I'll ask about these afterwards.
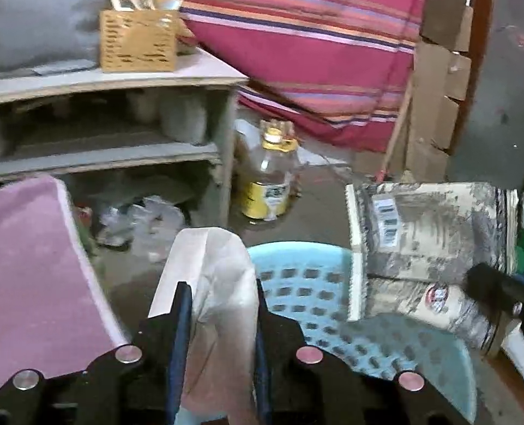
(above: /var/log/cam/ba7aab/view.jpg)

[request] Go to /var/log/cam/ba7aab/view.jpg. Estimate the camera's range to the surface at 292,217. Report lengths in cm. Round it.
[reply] 124 cm
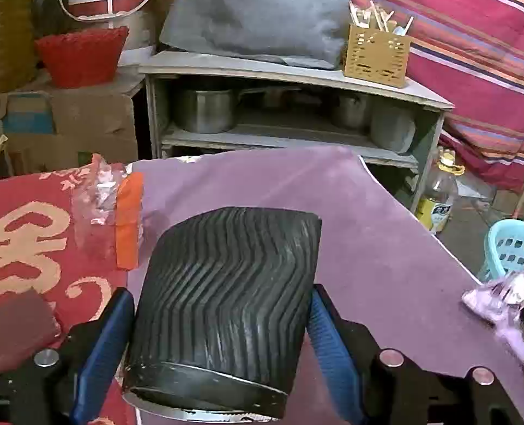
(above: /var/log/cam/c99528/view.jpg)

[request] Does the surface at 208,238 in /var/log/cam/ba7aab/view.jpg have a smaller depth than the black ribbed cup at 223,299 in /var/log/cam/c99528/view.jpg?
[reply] No
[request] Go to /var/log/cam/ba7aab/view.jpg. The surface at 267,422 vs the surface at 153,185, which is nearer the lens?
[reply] The surface at 267,422
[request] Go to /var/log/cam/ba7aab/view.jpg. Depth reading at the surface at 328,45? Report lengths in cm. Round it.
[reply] 108 cm
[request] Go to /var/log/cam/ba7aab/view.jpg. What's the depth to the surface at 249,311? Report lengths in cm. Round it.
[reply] 10 cm
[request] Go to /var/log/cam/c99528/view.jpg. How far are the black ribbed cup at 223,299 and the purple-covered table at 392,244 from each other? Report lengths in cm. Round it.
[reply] 29 cm
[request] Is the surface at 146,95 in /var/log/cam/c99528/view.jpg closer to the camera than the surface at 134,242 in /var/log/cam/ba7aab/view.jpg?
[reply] Yes
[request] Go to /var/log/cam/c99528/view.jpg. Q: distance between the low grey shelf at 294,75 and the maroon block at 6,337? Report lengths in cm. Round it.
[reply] 70 cm
